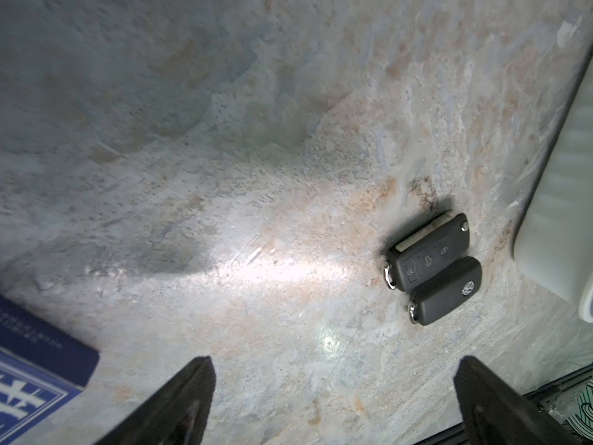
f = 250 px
I need to center on the black car key seen at (x=444, y=292). Shift left or right?
Answer: right
How far must the jaws travel forward to reach the level of the black car key seen at (x=444, y=292) (inches)? Leave out the unit.
Answer: 3.2
